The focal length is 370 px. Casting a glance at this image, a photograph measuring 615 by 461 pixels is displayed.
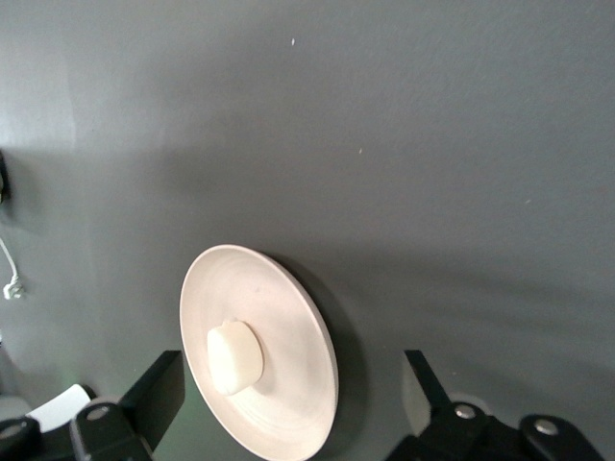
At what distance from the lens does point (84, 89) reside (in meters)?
0.483

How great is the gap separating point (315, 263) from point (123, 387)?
17.71 inches

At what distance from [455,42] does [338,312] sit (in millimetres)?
201

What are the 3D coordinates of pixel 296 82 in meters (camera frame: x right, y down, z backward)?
(-0.010, -0.114, -0.282)

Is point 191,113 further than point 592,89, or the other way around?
point 191,113

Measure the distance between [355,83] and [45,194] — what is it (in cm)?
60.8

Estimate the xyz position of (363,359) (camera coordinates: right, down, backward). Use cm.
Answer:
(4.2, 9.9, -28.7)

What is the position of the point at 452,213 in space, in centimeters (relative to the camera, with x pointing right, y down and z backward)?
(8.8, -1.1, -22.9)

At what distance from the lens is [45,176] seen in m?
0.611

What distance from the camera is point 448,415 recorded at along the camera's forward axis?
4.13 inches

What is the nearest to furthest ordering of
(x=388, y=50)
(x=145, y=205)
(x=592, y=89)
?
(x=592, y=89) < (x=388, y=50) < (x=145, y=205)

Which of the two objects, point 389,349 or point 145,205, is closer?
point 389,349

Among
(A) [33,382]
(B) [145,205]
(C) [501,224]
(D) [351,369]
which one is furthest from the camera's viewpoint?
(A) [33,382]

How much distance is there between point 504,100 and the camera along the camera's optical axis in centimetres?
20.1

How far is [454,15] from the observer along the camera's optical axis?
21.0 cm

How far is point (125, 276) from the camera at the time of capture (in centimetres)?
50.1

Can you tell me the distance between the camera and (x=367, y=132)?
9.99 inches

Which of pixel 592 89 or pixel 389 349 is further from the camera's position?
pixel 389 349

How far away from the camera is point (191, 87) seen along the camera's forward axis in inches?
14.02

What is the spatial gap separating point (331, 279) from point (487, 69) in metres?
0.176

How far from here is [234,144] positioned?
1.094 ft

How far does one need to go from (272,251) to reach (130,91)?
26.3 cm

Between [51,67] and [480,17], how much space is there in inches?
22.84
